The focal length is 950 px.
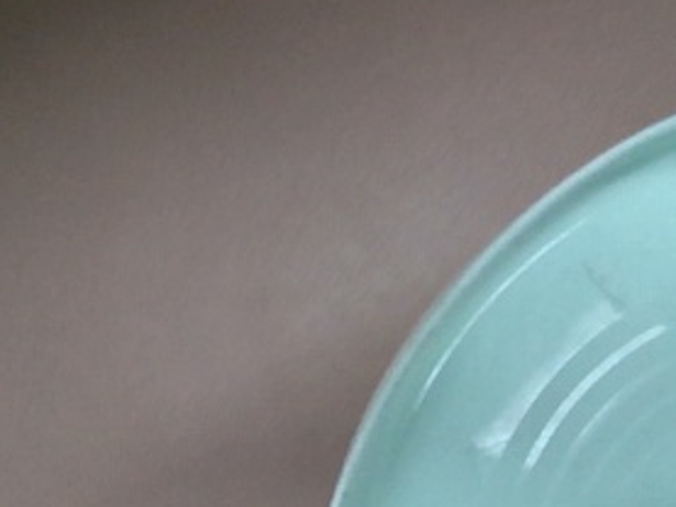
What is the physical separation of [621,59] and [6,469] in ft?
0.80

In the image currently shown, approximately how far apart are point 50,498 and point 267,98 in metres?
0.15

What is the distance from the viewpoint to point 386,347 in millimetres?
305

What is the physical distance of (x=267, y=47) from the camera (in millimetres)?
315

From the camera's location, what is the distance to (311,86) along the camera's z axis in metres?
0.31

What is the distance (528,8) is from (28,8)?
16.7 centimetres

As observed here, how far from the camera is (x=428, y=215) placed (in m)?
0.31

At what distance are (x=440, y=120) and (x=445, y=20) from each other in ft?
0.11

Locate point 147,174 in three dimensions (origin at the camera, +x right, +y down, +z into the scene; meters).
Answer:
(-0.063, -0.026, 0.317)

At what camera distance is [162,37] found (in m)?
0.32

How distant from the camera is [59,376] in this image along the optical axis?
1.037ft

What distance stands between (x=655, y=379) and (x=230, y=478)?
179mm

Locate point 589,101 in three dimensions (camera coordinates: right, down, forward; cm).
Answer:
(8.1, -4.9, 30.2)

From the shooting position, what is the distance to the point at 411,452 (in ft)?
0.50

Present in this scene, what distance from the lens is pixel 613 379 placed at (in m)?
0.16

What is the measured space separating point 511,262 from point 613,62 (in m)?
0.17

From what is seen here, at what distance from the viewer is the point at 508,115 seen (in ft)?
1.00

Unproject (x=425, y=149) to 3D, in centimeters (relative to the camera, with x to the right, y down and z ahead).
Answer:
(2.9, -3.3, 30.7)
